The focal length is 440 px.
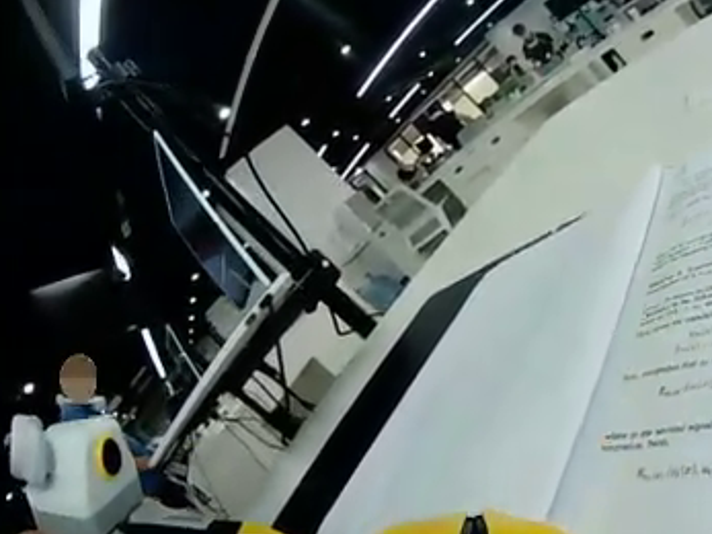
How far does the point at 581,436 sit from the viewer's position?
115 mm

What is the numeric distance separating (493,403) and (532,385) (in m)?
0.024

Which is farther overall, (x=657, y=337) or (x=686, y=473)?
(x=657, y=337)

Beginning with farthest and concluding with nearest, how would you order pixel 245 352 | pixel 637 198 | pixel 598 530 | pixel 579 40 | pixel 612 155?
1. pixel 579 40
2. pixel 245 352
3. pixel 612 155
4. pixel 637 198
5. pixel 598 530

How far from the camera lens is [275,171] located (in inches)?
187.43

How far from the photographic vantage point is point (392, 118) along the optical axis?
18.730 ft

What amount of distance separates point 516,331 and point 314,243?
4297 mm

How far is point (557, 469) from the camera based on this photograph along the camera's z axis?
0.372 ft

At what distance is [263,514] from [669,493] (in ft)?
1.263

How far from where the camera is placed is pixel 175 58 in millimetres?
3119

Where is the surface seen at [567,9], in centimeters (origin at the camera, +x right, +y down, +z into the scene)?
(235.7, -339.0, 432.7)

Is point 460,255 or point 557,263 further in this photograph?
point 460,255

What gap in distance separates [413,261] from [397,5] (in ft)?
10.519

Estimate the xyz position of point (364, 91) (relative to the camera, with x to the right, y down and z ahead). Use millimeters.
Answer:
(5, -2380, 5593)

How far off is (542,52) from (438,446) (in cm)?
573.0

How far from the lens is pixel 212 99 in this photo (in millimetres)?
3858

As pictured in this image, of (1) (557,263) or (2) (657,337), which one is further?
(1) (557,263)

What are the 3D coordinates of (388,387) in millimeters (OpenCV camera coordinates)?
(25, 98, 345)

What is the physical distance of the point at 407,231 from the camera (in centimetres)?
341.0

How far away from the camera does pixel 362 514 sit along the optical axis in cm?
20.5

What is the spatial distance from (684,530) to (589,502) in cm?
3.3

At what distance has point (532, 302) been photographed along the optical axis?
233 millimetres

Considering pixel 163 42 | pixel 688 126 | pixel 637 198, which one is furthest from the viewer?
pixel 163 42
